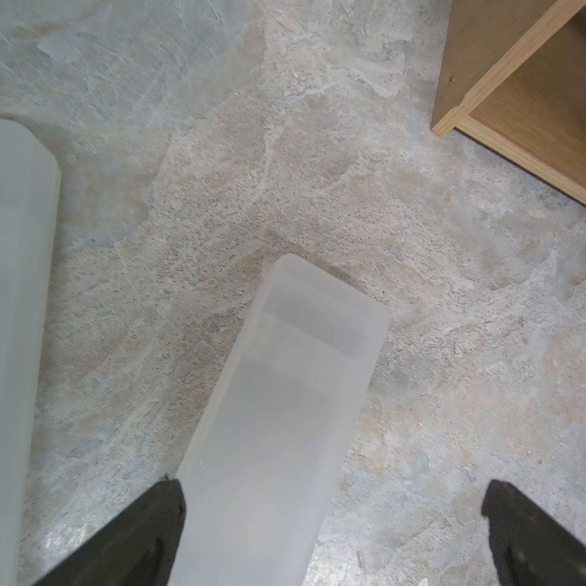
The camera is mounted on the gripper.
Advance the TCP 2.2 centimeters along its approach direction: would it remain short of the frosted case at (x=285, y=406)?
yes
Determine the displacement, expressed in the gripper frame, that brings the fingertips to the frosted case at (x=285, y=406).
left: 2.4 centimeters, down: 2.1 centimeters, forward: 5.3 centimeters
